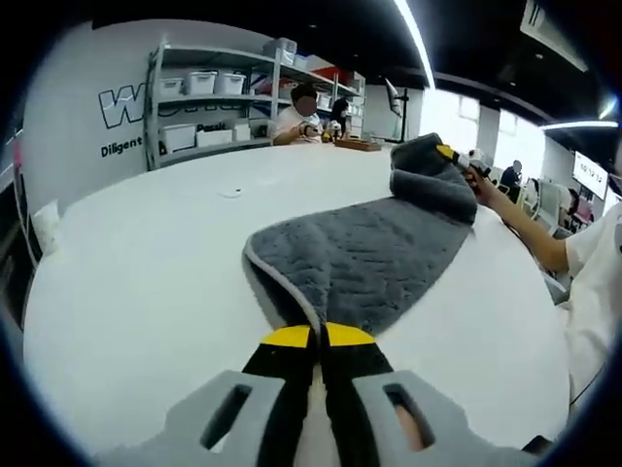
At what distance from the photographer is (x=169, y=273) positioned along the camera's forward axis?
0.17m

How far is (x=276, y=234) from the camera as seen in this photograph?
219 millimetres

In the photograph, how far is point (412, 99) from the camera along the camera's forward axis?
14.714ft

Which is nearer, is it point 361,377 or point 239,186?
point 361,377

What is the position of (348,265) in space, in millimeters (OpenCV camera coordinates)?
(31, 29, 182)

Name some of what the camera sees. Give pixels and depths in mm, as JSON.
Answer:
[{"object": "white table", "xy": [146, 282], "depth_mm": 148}, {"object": "wooden tray", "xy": [358, 145], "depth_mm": 1278}, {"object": "grey fleecy towel", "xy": [364, 253], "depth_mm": 204}]

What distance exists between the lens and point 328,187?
17.18 inches

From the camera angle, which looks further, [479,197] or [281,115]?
[281,115]

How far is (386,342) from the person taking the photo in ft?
0.41

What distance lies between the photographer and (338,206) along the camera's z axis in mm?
339

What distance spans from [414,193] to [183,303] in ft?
1.34

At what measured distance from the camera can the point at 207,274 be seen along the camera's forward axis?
173mm

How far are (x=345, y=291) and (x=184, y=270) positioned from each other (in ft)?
0.51

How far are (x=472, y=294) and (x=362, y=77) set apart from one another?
5.76 metres

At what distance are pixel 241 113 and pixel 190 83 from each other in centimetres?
129.2

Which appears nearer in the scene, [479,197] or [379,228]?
[379,228]

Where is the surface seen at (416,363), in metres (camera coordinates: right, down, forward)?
(0.070, 0.089, 0.107)

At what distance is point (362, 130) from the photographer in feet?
16.09
